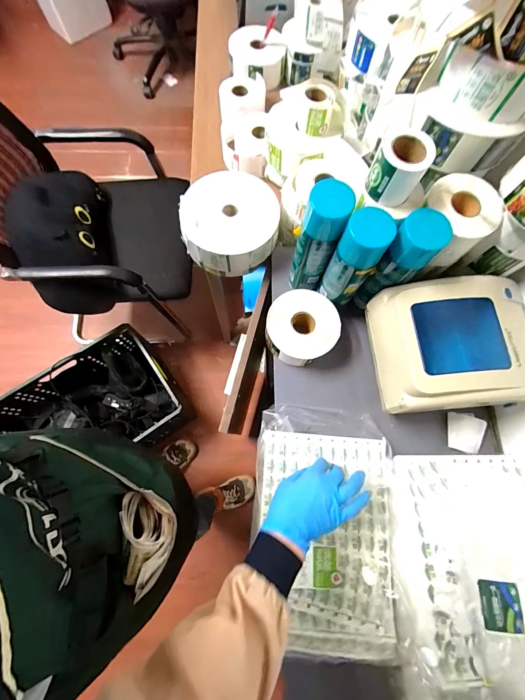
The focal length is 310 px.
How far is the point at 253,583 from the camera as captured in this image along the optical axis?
0.324m

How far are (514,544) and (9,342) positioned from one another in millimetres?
1876

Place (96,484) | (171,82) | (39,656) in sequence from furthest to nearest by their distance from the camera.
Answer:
(171,82) → (96,484) → (39,656)

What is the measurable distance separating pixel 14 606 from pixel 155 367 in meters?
0.948

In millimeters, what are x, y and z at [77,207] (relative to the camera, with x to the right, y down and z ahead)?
(-592, -456, 978)

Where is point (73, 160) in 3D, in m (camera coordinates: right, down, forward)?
(-1.190, -1.190, 1.920)

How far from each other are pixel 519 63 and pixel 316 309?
387mm

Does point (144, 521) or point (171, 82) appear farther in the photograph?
point (171, 82)

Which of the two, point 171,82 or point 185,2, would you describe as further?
point 171,82

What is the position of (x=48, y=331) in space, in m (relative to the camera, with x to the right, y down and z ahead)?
(-1.010, -0.089, 1.444)

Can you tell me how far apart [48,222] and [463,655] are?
1316 millimetres

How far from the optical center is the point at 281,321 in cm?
55.4

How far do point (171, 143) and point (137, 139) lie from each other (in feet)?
3.266

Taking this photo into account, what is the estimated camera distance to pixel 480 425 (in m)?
0.556

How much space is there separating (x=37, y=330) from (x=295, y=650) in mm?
1594

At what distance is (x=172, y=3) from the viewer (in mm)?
1627

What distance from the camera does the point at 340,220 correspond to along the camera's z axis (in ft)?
1.364

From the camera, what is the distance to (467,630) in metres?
0.415

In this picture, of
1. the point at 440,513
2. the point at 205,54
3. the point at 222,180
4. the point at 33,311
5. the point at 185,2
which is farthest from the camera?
the point at 185,2

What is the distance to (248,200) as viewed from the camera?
0.613 metres

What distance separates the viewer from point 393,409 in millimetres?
473

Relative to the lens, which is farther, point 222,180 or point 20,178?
point 20,178

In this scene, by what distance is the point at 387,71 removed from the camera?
0.579 meters
